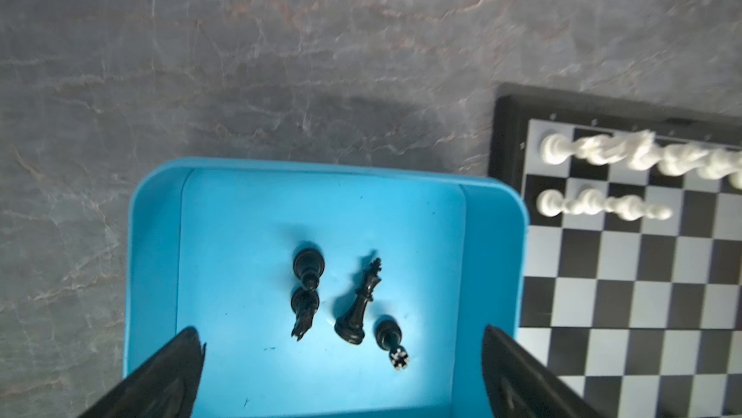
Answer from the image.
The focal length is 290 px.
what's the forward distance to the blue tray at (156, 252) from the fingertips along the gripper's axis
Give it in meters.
0.051 m
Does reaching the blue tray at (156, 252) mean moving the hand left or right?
left
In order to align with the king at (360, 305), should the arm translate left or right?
right
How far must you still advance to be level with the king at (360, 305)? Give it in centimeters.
6.5 cm
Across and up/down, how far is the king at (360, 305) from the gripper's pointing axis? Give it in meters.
right by 0.012 m / down by 0.060 m
